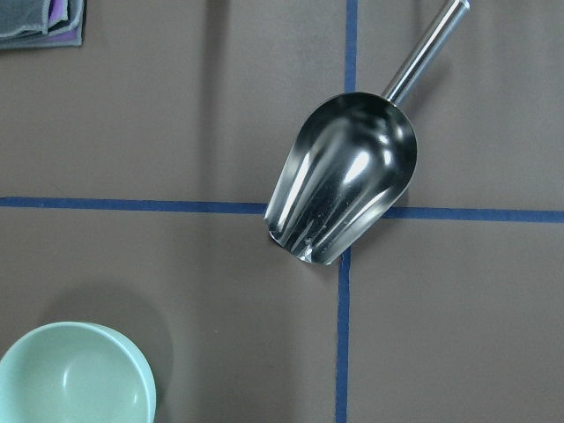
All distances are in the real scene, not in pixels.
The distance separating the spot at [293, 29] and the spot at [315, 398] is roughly 33.5 cm.
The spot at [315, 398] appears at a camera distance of 35.4 cm.
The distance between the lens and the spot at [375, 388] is 35.0 cm.
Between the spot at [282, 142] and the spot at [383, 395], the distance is 23.9 cm.
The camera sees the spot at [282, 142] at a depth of 37.5 cm.
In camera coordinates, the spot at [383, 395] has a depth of 34.9 cm.
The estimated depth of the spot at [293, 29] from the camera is 38.2 cm.
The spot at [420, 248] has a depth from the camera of 35.5 cm.
